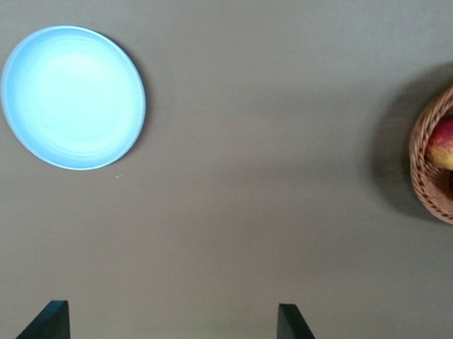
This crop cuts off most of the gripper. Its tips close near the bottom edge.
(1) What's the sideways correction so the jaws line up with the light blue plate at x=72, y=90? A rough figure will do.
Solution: The left/right gap between the gripper fingers and the light blue plate measures 170 mm left.
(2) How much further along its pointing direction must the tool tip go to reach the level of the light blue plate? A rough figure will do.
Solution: Measured along the approach axis, the fingertips are short of the light blue plate by 363 mm.
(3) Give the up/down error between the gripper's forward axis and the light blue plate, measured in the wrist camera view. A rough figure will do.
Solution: In the end effector frame, the vertical misalignment between the approach axis and the light blue plate is 176 mm up.
